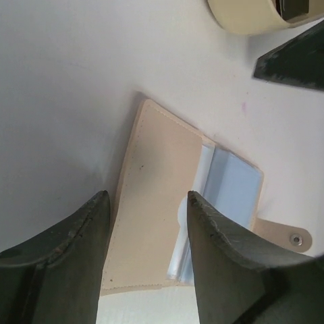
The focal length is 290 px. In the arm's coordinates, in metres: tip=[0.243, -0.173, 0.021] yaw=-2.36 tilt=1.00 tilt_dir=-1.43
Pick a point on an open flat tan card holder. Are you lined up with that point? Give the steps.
Open flat tan card holder: at (159, 175)
Spot straight below the gripper: (124, 191)
Gap right in the image ≈ 0.027 m
Gap up in the image ≈ 0.006 m
Image right, in the arm's axes = (cos(yaw), sin(yaw)) = (cos(-2.36), sin(-2.36)) = (-0.710, -0.704)
Image up, in the arm's axes = (-sin(yaw), cos(yaw)) = (0.704, -0.710)
Move = gap right * image right + gap up * image up = 0.027 * (-0.710, -0.704) + 0.006 * (0.704, -0.710) = (-0.015, -0.023) m
Goal = tip + move = (0.243, -0.173) + (-0.015, -0.023) = (0.228, -0.196) m
Distance to move = sqrt((-0.015)^2 + (-0.023)^2) = 0.027 m
Lined up (within 0.02 m)? 0.027 >= 0.02, so no
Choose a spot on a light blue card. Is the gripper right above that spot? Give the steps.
Light blue card: at (230, 185)
Spot straight below the gripper: (124, 191)
Gap right in the image ≈ 0.108 m
Gap up in the image ≈ -0.013 m (as if seen from straight overhead; perspective puts the point's pixel above the landing spot)
Image right, in the arm's axes = (cos(yaw), sin(yaw)) = (cos(-2.36), sin(-2.36)) = (-0.710, -0.704)
Image up, in the arm's axes = (-sin(yaw), cos(yaw)) = (0.704, -0.710)
Move = gap right * image right + gap up * image up = 0.108 * (-0.710, -0.704) + (-0.013) * (0.704, -0.710) = (-0.086, -0.067) m
Goal = tip + move = (0.243, -0.173) + (-0.086, -0.067) = (0.157, -0.240) m
Distance to move = sqrt((-0.086)^2 + (-0.067)^2) = 0.109 m
Lined up (within 0.02 m)? 0.109 >= 0.02, so no
